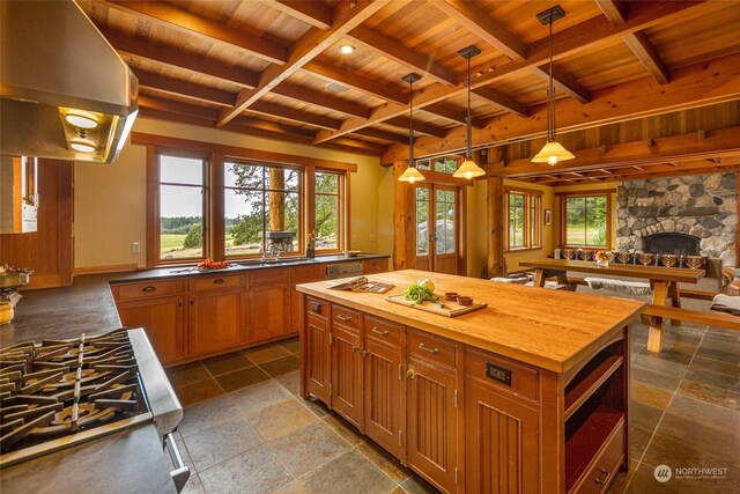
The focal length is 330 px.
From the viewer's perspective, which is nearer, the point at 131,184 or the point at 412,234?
the point at 131,184

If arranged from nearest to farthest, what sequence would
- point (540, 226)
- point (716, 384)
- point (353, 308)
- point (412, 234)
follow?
point (353, 308) → point (716, 384) → point (412, 234) → point (540, 226)

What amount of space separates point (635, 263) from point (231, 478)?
6.93m

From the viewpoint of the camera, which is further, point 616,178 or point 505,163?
point 616,178

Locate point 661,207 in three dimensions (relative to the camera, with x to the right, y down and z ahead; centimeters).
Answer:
(730, -98, 837)

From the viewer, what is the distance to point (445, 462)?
1.61 m

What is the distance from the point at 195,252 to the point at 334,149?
2422 mm

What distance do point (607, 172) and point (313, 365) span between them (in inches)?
342

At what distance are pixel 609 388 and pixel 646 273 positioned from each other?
2.90 metres

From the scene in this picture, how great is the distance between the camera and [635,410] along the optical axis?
247 cm

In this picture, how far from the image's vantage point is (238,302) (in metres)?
3.55

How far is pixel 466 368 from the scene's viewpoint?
4.89 ft

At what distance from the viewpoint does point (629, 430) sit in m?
1.84

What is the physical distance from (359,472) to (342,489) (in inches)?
5.8

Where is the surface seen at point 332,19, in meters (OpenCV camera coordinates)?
(-0.23, -1.37, 2.01)

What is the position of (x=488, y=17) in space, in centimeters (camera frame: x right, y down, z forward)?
(75, -144, 210)

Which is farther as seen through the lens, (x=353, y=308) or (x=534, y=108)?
(x=534, y=108)

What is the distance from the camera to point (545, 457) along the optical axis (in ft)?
4.09

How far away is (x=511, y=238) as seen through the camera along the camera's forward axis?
348 inches

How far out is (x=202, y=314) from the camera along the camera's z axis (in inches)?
131

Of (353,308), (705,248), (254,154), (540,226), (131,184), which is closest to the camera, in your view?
(353,308)

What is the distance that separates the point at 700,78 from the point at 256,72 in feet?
12.3

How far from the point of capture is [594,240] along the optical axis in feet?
33.3
